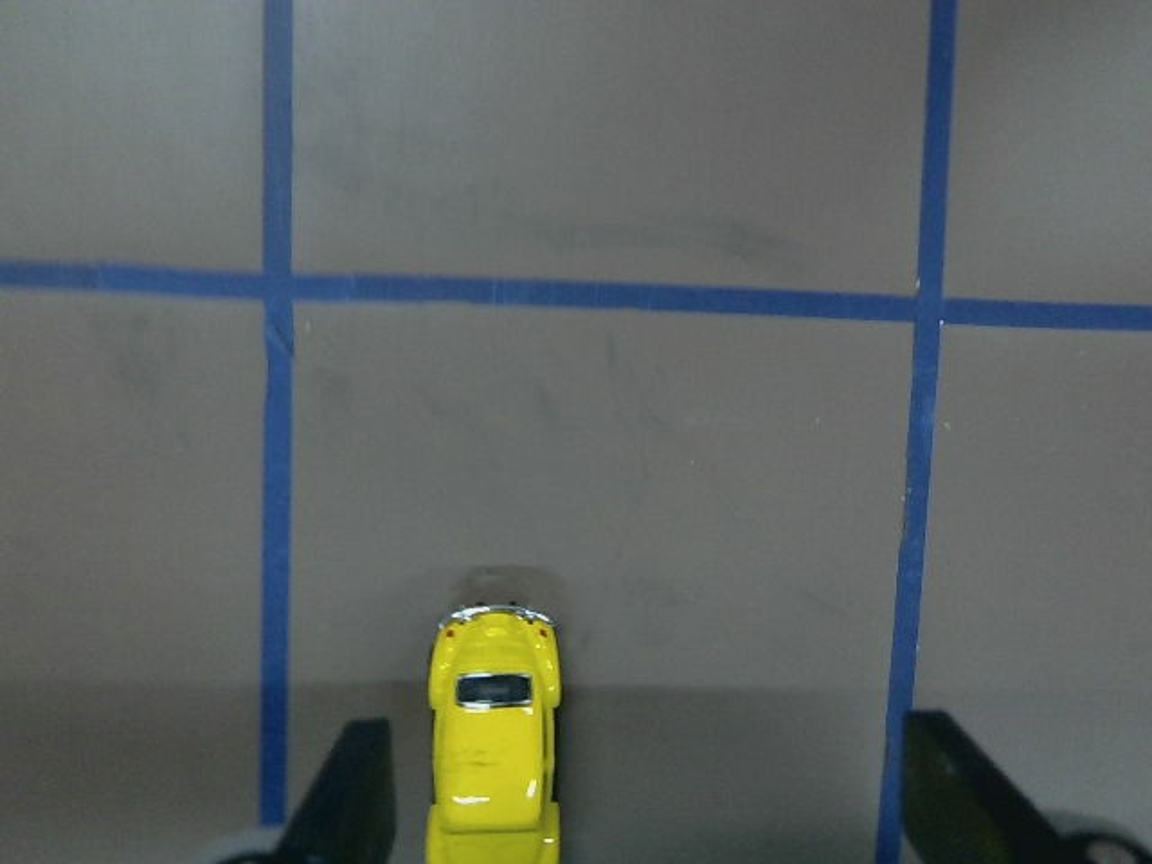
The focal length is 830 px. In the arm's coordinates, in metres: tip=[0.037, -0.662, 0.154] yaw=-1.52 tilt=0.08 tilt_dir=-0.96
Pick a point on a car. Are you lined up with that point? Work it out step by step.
Car: at (494, 670)
Where the gripper would land: (586, 568)
Error right in the image: about -0.033 m
Error up in the image: about -0.026 m
Image right, in the arm's axes = (cos(yaw), sin(yaw)) = (cos(-1.52), sin(-1.52)) = (0.051, -0.999)
Image up, in the arm's axes = (-sin(yaw), cos(yaw)) = (0.999, 0.051)
Move = error right * image right + error up * image up = -0.033 * (0.051, -0.999) + (-0.026) * (0.999, 0.051) = (-0.028, 0.032) m
Goal = tip + move = (0.037, -0.662) + (-0.028, 0.032) = (0.009, -0.630) m
Distance to move = sqrt((-0.028)^2 + 0.032^2) = 0.043 m
Lined up (within 0.02 m)? 0.043 >= 0.02, so no
